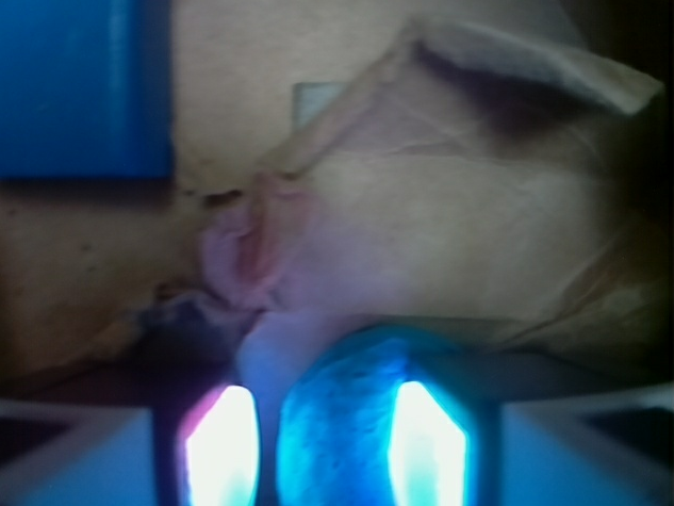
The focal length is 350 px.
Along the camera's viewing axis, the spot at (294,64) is 4.1 cm out.
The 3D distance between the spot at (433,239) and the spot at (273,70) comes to 3.0 cm.
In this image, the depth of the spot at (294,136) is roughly 4.3 cm.
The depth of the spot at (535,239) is 5.1 cm.
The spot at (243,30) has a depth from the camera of 4.0 cm.
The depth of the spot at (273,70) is 4.1 cm.
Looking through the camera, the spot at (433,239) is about 4.9 cm away.
